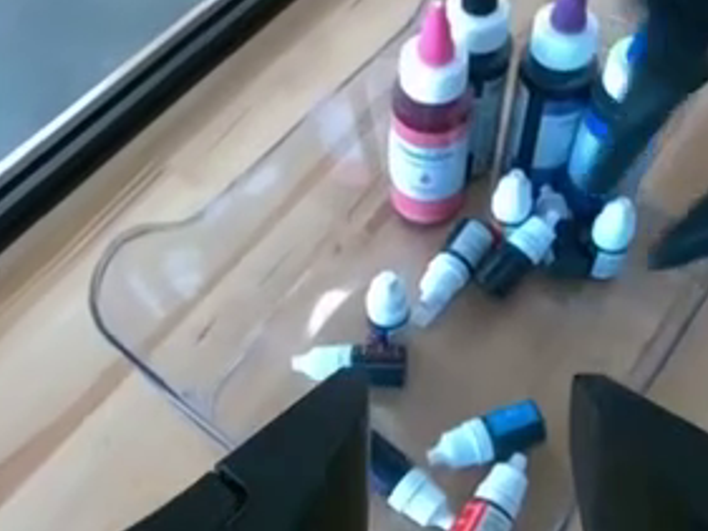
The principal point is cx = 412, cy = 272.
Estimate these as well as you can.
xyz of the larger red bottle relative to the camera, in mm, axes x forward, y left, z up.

(330, -9, 75)

